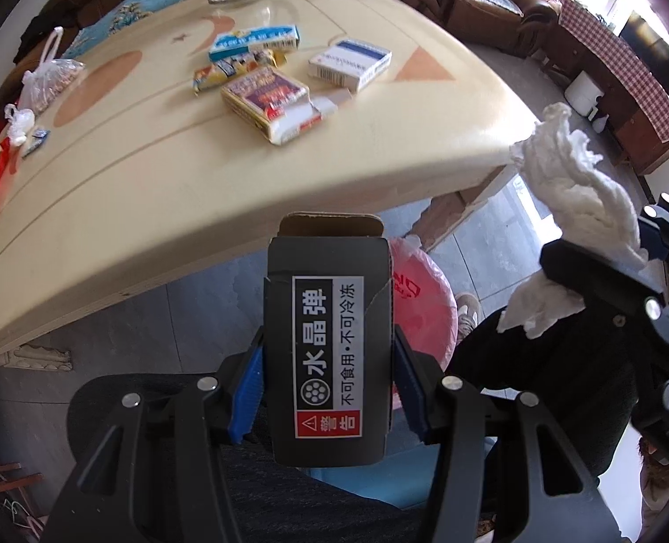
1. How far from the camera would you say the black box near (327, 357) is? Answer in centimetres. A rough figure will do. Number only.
10
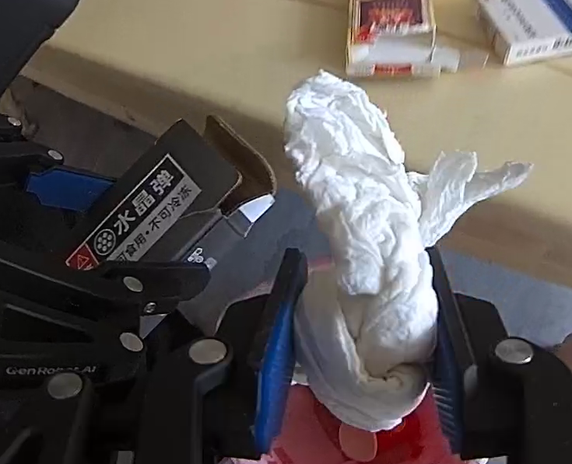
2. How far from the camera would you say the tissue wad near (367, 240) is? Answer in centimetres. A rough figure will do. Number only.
9
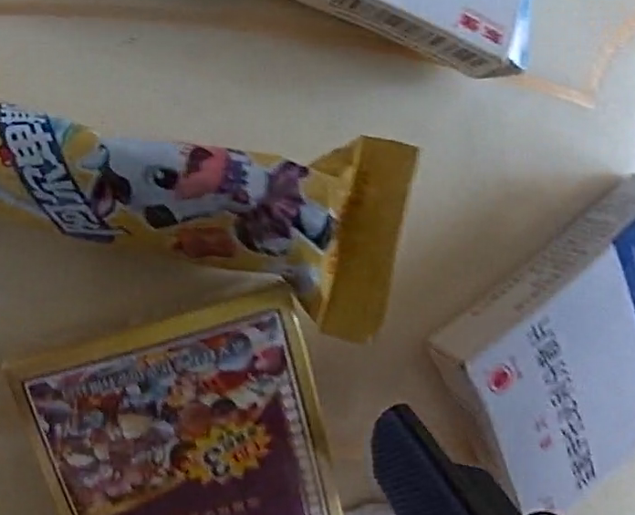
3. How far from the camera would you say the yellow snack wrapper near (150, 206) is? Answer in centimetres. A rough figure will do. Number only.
9
